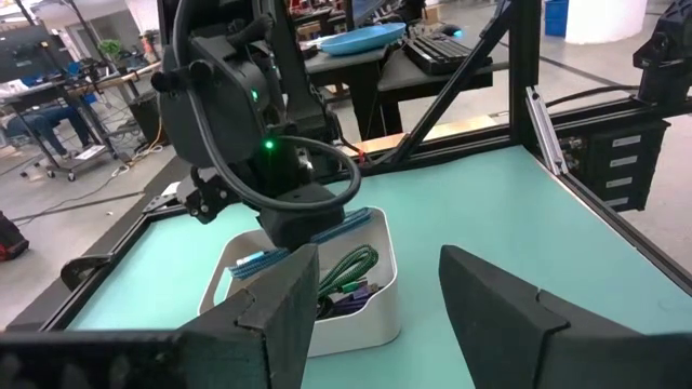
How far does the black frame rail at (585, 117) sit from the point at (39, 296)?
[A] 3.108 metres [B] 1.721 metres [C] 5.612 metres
A
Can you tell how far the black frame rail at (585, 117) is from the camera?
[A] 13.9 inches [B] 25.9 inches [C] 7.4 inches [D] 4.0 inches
B
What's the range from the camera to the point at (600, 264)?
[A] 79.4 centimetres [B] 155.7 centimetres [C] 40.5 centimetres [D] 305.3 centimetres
C
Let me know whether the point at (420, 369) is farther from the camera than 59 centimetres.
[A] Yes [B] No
B
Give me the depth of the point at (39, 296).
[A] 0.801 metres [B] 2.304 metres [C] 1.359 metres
B
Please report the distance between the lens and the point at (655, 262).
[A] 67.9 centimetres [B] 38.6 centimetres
B
